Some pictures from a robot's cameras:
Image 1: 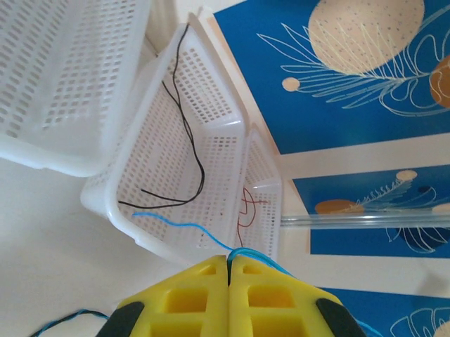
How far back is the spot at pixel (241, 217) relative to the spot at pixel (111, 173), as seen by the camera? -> about 50.0 centimetres
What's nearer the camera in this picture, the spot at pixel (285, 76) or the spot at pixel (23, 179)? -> the spot at pixel (23, 179)
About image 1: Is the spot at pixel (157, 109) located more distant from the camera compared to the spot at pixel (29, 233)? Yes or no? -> yes
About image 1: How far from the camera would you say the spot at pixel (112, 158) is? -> about 28.6 centimetres
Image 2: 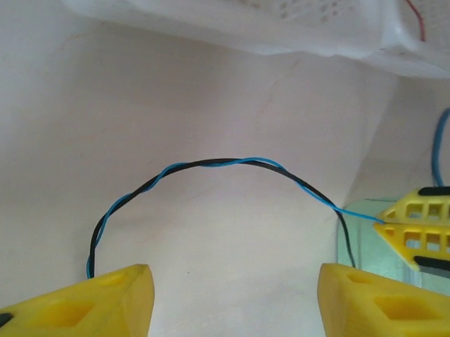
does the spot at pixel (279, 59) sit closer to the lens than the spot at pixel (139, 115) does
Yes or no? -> no
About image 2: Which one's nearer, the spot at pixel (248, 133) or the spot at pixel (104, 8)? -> the spot at pixel (104, 8)
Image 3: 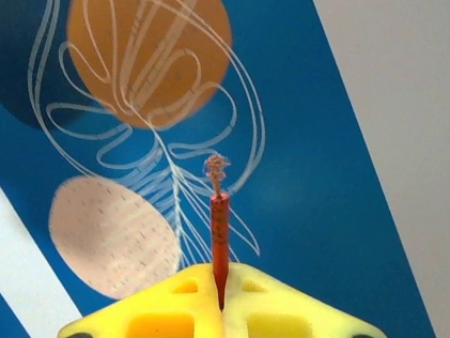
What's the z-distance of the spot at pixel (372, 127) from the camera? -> about 33.8 centimetres
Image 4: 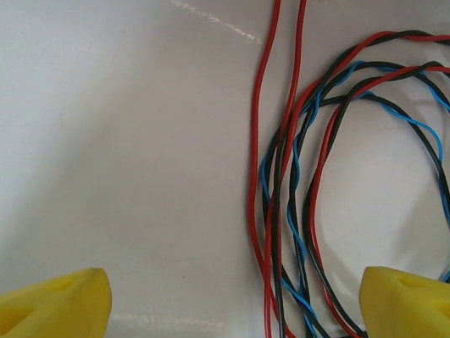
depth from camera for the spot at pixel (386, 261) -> about 21.6 centimetres
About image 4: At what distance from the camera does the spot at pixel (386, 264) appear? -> about 21.6 centimetres
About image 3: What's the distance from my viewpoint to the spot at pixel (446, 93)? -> about 30.9 centimetres
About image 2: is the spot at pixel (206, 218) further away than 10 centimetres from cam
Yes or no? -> yes
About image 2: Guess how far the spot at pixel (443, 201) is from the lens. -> about 18.3 centimetres
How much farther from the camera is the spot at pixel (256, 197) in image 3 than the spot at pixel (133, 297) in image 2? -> 32.3 centimetres
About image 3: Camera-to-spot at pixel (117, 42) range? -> about 37.1 centimetres
